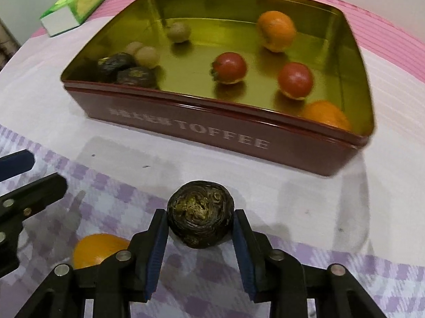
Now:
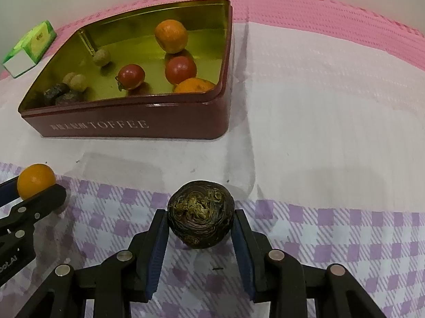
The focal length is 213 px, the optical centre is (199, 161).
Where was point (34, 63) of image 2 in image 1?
[78, 23]
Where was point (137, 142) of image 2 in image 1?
[239, 160]
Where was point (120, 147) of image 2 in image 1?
[213, 161]
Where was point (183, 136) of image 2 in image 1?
[300, 167]
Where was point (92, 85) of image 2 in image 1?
[162, 64]
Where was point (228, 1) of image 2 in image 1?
[341, 12]
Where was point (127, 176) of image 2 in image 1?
hidden
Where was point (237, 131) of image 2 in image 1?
[354, 173]
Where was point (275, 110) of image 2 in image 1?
[382, 154]
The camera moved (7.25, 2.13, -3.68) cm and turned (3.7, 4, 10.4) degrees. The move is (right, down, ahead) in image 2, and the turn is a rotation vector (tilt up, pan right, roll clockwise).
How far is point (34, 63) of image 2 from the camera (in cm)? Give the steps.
In image 1: (78, 23)
Lens distortion: too large to triangulate
Depth by eye ≈ 33.1 cm
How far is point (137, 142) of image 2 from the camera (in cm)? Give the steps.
In image 1: (239, 160)
Lens distortion: small
With the camera's turn undone = (239, 160) rotated by (-3.7, -4, -10.4) degrees = (224, 168)
Parallax in x = 224 − 137 = 87 px
Pixels from centre = 224 − 199 = 25 px
Depth = (focal length × move right − pixels from centre × move ahead) / parallax = (213 × 7.25 − 25 × (-3.68)) / 87 = (1544.25 − (-92)) / 87 = 1636.25 / 87 = 18.8 cm
